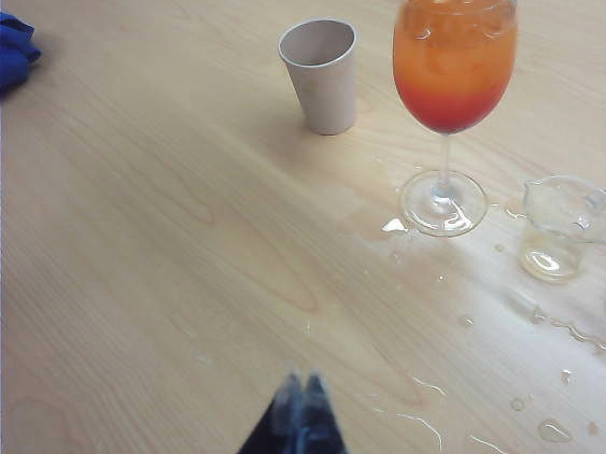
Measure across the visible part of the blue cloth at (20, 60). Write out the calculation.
Real size ~ 8.2 cm
Endpoints: (20, 20), (20, 82)
Size in the image = 82 - 20 = 62 px
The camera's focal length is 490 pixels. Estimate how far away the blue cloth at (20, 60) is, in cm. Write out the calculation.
Distance from the camera = focal length * real size / size in the image = 490 * 8.2 / 62 = 64.8 cm
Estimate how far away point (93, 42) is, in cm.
68.0
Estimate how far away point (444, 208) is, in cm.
42.7
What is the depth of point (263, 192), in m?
0.47
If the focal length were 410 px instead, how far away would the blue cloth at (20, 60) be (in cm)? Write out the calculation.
Distance from the camera = focal length * real size / size in the image = 410 * 8.2 / 62 = 54.2 cm
